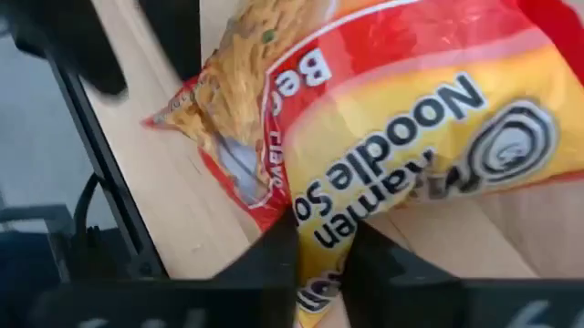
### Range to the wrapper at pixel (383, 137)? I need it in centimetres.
6.7 cm

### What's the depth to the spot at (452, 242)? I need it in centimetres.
11.0 cm

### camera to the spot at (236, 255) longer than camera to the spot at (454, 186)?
yes

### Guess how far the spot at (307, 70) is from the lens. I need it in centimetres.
7.4 cm

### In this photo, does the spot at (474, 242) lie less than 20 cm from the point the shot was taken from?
yes

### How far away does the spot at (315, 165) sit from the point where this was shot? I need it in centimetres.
7.4 cm

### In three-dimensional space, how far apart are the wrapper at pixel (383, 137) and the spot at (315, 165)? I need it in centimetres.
1.8 cm

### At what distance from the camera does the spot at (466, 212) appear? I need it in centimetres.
10.9 cm

